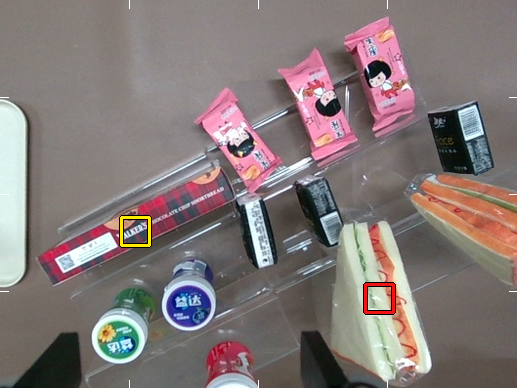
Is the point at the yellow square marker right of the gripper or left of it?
left
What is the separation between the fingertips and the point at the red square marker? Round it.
approximately 24 cm
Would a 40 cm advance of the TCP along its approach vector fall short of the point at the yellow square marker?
no
